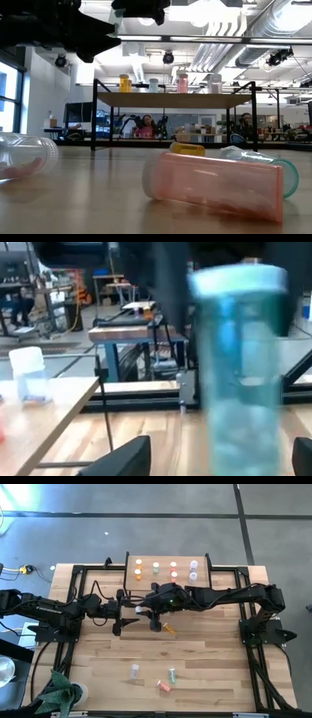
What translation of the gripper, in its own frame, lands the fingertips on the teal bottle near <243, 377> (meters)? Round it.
To get to the teal bottle near <243, 377>: 0.00 m right, 0.03 m up and 0.01 m back.

